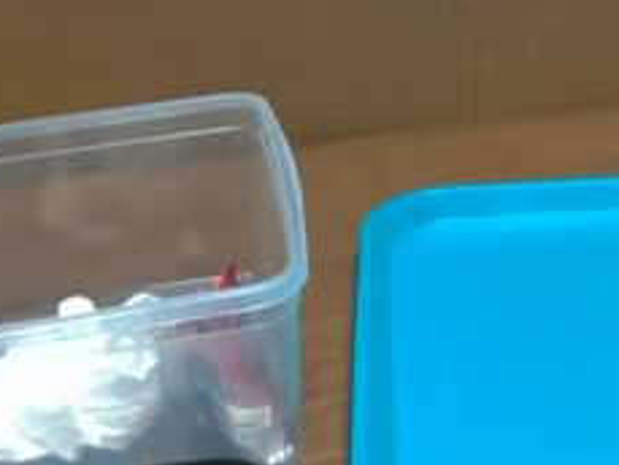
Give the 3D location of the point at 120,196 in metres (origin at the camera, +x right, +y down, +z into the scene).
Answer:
(-0.094, -0.018, 0.434)

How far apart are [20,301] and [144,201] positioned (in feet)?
0.289

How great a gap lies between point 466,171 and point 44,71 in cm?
28.3

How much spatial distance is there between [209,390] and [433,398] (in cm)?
11.6

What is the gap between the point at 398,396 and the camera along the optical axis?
368mm

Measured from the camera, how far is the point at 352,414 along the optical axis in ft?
1.135

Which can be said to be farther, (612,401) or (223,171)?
(223,171)

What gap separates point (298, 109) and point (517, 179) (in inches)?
6.31

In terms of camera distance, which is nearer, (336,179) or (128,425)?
(128,425)

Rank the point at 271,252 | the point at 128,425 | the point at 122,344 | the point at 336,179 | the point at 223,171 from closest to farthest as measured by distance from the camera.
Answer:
1. the point at 122,344
2. the point at 128,425
3. the point at 271,252
4. the point at 223,171
5. the point at 336,179

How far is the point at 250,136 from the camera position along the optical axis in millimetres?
410

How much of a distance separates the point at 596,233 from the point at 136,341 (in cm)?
28.6

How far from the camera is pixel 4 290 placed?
450 mm

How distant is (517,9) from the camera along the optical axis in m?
0.593

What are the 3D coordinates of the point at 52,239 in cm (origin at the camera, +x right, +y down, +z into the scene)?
(-13.0, 0.4, 44.0)

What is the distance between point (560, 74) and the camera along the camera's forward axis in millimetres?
619

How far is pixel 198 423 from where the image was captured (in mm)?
293

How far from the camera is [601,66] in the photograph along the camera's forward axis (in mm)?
619

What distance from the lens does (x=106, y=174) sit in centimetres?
42.8

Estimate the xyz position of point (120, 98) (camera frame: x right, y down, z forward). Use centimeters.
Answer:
(-12.9, -9.0, 59.6)

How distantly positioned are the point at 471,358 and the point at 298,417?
0.342 feet

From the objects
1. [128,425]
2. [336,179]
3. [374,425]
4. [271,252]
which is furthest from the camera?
[336,179]

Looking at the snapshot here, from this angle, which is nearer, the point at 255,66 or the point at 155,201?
the point at 155,201
